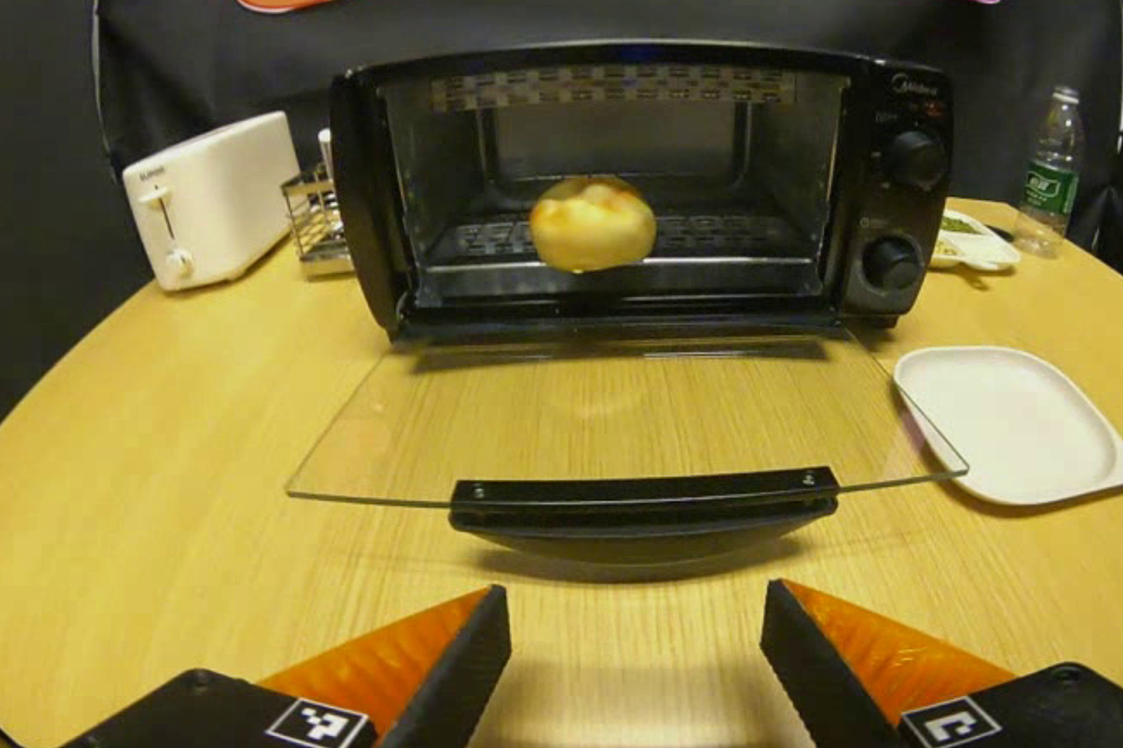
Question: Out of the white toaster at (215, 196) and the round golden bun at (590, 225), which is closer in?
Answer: Closer: the round golden bun

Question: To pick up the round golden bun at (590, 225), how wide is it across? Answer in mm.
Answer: Around 66 millimeters across.

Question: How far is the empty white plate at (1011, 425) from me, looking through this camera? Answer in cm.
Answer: The depth is 25.3 centimeters.

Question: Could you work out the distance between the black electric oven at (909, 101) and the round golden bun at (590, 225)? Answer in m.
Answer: 0.182 meters or so.

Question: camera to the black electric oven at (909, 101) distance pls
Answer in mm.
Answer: Its depth is about 224 millimeters.

